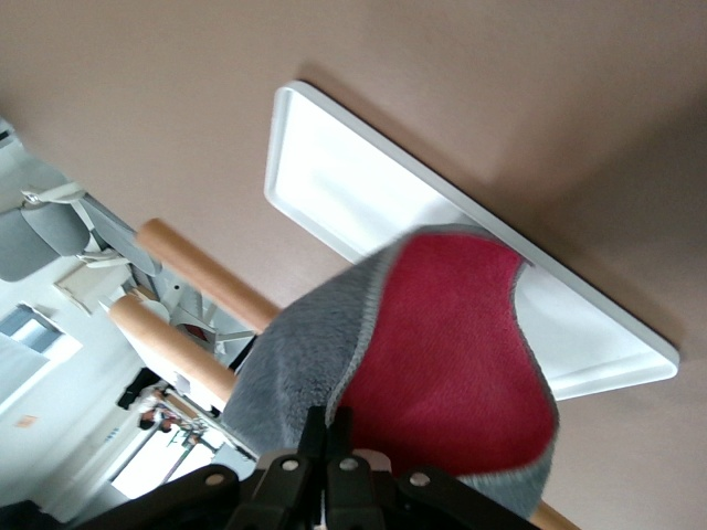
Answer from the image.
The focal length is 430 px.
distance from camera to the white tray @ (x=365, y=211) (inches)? The white tray @ (x=365, y=211) sits about 10.2 inches away.
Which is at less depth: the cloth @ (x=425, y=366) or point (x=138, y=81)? Should be the cloth @ (x=425, y=366).
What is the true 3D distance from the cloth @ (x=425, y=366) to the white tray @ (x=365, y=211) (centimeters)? I get 12.9 centimeters.
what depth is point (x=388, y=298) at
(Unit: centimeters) 16.5 centimeters from the camera.
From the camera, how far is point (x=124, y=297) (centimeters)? About 20.6 centimeters.
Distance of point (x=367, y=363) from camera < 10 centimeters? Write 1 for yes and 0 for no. 0
